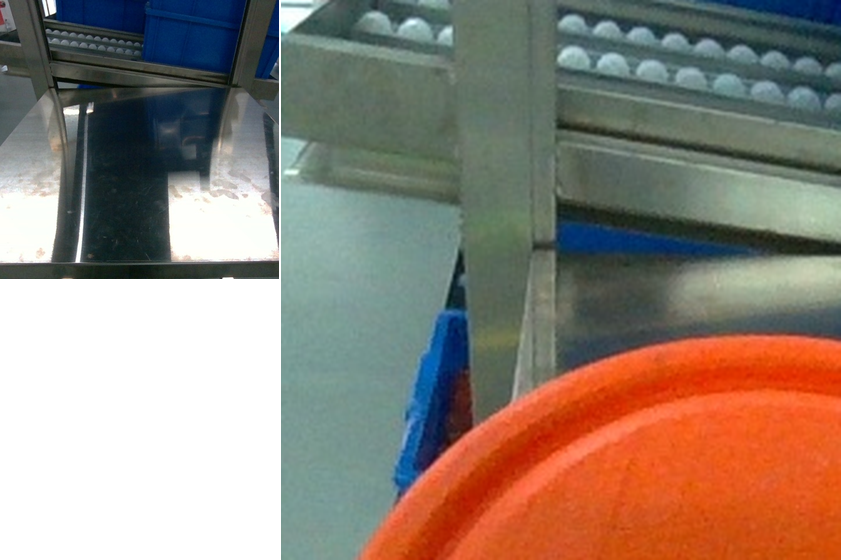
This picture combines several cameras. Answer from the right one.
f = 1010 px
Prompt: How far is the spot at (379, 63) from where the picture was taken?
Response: The depth is 71.0 centimetres.

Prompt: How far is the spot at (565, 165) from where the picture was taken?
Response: The depth is 70.2 centimetres.

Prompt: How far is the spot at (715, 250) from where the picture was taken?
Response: The depth is 74.2 centimetres.

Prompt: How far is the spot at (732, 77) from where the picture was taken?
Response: The depth is 96.5 centimetres.

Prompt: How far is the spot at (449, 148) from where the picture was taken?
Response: The depth is 73.3 centimetres.

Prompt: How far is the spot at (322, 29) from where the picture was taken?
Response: The depth is 79.2 centimetres.

